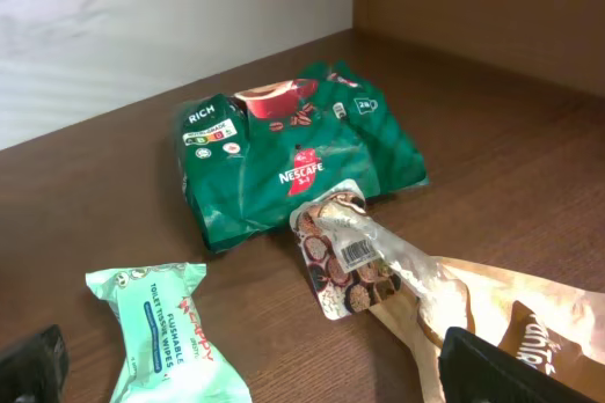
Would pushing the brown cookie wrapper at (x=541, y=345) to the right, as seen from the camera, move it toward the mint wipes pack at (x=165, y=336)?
no

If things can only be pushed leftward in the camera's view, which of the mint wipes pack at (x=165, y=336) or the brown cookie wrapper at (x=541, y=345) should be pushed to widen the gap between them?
the mint wipes pack

